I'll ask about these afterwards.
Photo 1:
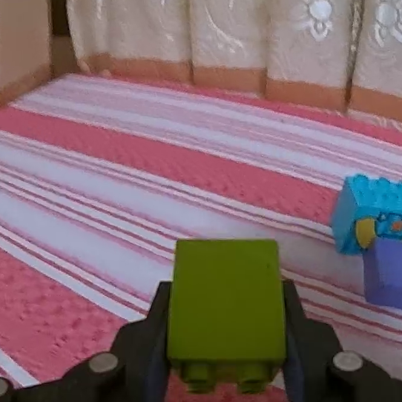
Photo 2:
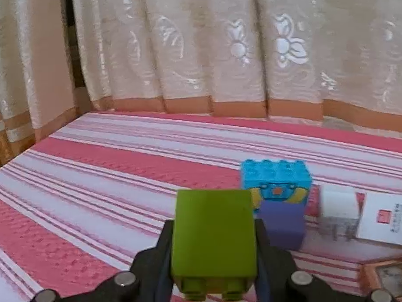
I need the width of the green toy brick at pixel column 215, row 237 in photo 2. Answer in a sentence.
Side to side, the width of the green toy brick at pixel column 215, row 237 in photo 2 is about 31mm.
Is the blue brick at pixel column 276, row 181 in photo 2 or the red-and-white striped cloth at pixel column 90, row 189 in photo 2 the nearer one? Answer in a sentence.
Looking at the blue brick at pixel column 276, row 181 in photo 2 and the red-and-white striped cloth at pixel column 90, row 189 in photo 2, what sits nearer the lens is the blue brick.
